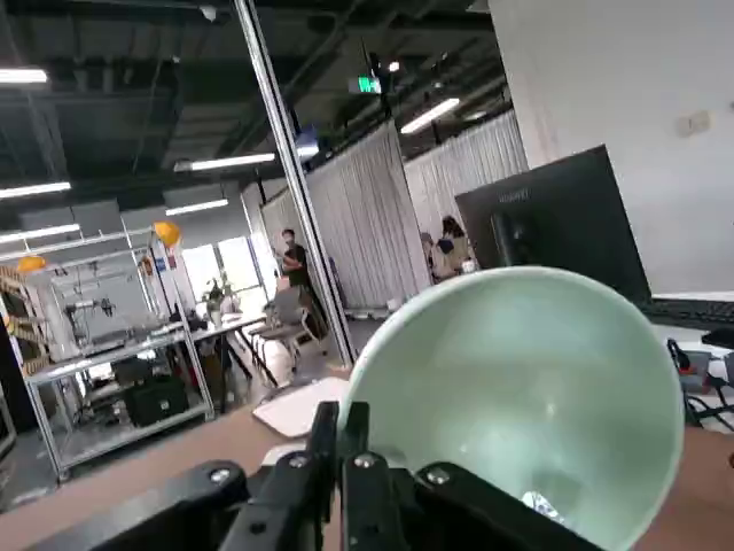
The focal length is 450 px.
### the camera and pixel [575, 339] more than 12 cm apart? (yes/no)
yes

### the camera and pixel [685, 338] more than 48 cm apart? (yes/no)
yes

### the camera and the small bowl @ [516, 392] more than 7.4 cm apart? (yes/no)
yes

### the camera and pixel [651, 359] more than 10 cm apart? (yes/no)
yes

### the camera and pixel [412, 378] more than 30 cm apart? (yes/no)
no

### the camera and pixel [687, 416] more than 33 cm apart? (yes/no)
yes

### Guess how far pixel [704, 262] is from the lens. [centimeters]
262.8

